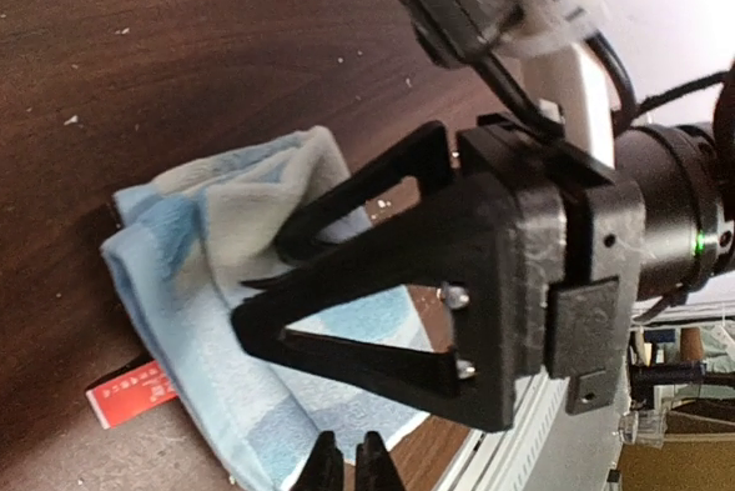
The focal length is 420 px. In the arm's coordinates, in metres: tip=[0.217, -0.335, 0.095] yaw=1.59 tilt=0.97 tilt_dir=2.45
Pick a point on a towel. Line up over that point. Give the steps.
Towel: at (201, 225)
Going straight down, the gripper lands at: (219, 406)
Error right in the image ≈ -0.015 m
Error up in the image ≈ 0.065 m
Image right, in the arm's axes = (cos(yaw), sin(yaw)) = (cos(1.59), sin(1.59)) = (-0.019, 1.000)
Image up, in the arm's axes = (-sin(yaw), cos(yaw)) = (-1.000, -0.019)
Move = error right * image right + error up * image up = -0.015 * (-0.019, 1.000) + 0.065 * (-1.000, -0.019) = (-0.065, -0.016) m
Goal = tip + move = (0.217, -0.335) + (-0.065, -0.016) = (0.152, -0.351) m
Distance to move = sqrt((-0.065)^2 + (-0.016)^2) = 0.067 m
Lined up to begin with (within 0.02 m)? 0.067 >= 0.02, so no
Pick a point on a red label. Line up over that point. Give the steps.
Red label: at (142, 387)
Going straight down, the gripper lands at: (219, 406)
Error right in the image ≈ -0.026 m
Error up in the image ≈ 0.005 m
Image right, in the arm's axes = (cos(yaw), sin(yaw)) = (cos(1.59), sin(1.59)) = (-0.019, 1.000)
Image up, in the arm's axes = (-sin(yaw), cos(yaw)) = (-1.000, -0.019)
Move = error right * image right + error up * image up = -0.026 * (-0.019, 1.000) + 0.005 * (-1.000, -0.019) = (-0.005, -0.026) m
Goal = tip + move = (0.217, -0.335) + (-0.005, -0.026) = (0.212, -0.361) m
Distance to move = sqrt((-0.005)^2 + (-0.026)^2) = 0.026 m
Lined up to begin with (within 0.02 m)? 0.026 >= 0.02, so no
